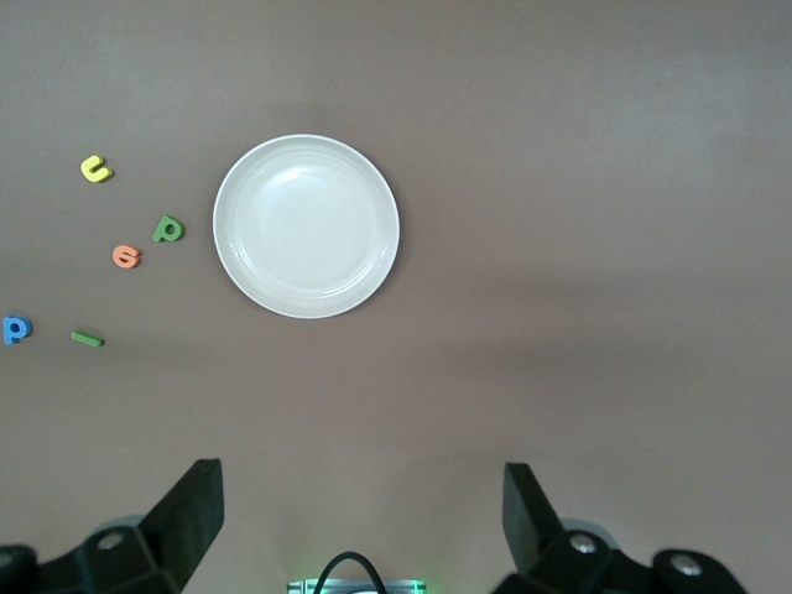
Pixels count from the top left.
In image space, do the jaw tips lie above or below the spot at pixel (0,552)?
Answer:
The jaw tips appear above the spot at pixel (0,552) in the photo.
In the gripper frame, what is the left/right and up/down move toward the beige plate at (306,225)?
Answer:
Move 3.5 in left and 3.8 in up.
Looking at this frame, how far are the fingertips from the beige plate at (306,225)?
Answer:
The gap is 16.1 in.
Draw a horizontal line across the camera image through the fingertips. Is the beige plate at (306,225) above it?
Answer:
Yes.
